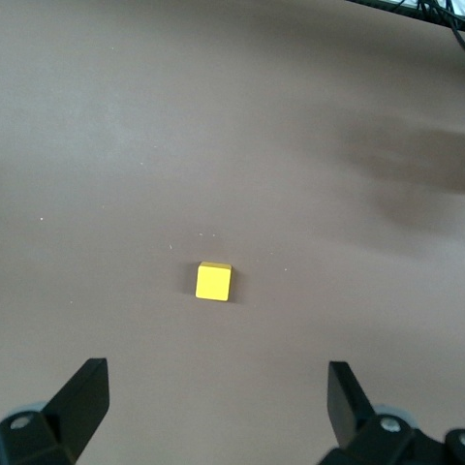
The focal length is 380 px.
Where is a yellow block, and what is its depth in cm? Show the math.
Location: (212, 276)
Endpoints: (211, 298), (215, 263)
Size in pixels = √((215 - 211)² + (298 - 263)²) = 35 px
Physical size ≈ 5.5 cm
Depth = focal length · physical size / size in pixels = 380 · 5.5 / 35 = 59.7 cm
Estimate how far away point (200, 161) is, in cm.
61.0
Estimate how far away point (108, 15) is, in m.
0.60
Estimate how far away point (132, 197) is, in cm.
61.7
